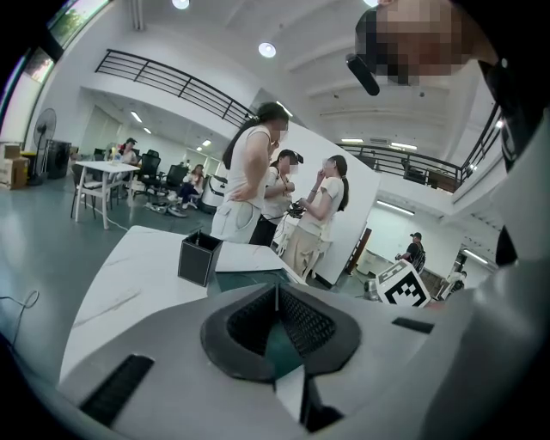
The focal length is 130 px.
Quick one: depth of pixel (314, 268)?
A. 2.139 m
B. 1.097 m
A. 2.139 m
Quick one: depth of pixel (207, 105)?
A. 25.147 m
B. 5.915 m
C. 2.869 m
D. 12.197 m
C. 2.869 m
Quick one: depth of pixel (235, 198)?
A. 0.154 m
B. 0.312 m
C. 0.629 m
C. 0.629 m
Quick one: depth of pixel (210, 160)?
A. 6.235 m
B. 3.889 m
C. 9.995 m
A. 6.235 m
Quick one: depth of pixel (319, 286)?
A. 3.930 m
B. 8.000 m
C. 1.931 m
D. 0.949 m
C. 1.931 m
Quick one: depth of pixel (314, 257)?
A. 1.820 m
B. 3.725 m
A. 1.820 m
